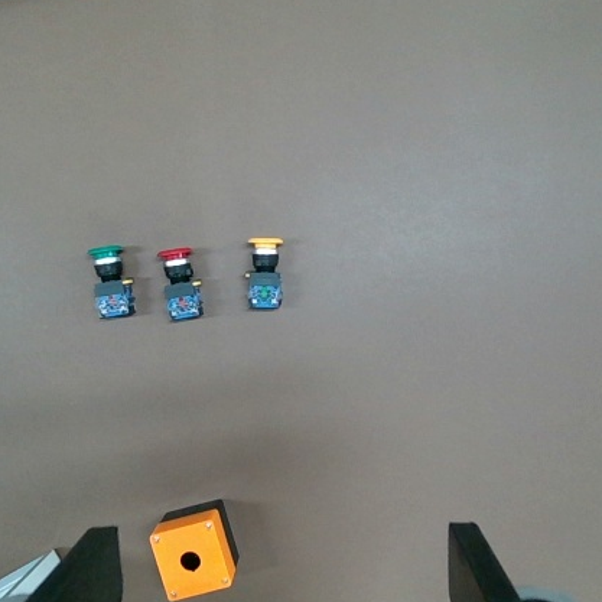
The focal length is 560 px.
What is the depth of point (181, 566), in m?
0.602
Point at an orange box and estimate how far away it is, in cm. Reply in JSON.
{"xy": [194, 546], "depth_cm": 60.1}
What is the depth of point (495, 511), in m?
0.663
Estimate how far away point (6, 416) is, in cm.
65.2
